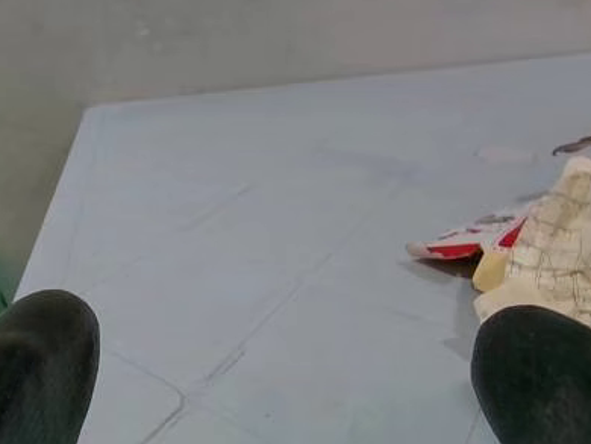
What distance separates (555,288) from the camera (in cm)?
28.6

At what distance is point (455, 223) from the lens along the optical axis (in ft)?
1.409

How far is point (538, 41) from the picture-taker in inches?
38.20

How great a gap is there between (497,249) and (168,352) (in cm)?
18.4

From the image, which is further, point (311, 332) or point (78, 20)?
point (78, 20)

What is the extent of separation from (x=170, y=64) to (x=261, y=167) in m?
0.396

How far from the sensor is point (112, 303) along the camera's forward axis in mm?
346

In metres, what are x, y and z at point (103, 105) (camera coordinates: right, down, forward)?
(-0.275, -0.166, 0.875)

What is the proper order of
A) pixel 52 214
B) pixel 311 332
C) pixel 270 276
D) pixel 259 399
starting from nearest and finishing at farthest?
pixel 259 399 → pixel 311 332 → pixel 270 276 → pixel 52 214

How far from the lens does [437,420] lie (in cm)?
25.2

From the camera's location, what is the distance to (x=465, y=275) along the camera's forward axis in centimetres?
36.1

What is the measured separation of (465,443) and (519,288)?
84 millimetres

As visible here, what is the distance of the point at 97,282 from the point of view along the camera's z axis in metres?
0.371

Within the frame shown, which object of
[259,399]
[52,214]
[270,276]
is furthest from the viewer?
[52,214]

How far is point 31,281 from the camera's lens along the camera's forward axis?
0.377m

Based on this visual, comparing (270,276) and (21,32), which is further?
(21,32)

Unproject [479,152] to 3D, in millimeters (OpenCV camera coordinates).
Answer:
(163, -61, 571)

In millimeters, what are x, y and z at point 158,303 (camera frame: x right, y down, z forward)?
(-79, 47, 344)

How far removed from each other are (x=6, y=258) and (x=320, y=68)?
0.550 metres

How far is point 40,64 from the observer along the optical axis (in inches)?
33.36

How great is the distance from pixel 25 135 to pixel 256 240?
58.7 centimetres

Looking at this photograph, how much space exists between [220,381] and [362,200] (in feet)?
0.764

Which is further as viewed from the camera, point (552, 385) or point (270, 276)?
point (270, 276)
